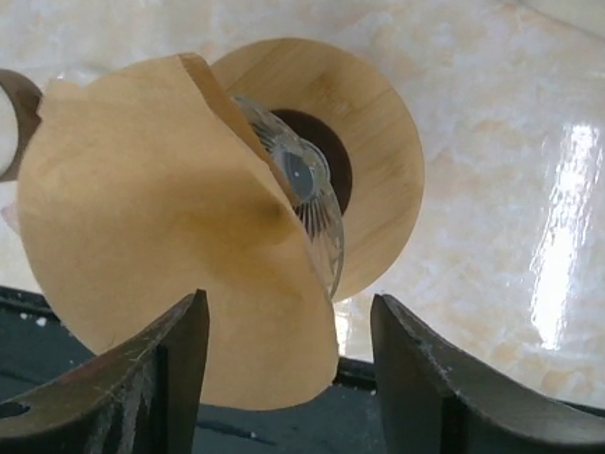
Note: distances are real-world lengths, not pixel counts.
Can you measure pixel x=436, y=70 to pixel x=516, y=141?
6.8 cm
Identify whichever of pixel x=296, y=275 and pixel x=436, y=70 lies farther from the camera.
pixel x=436, y=70
Find the distance between pixel x=516, y=141 and the camera.
34.8 cm
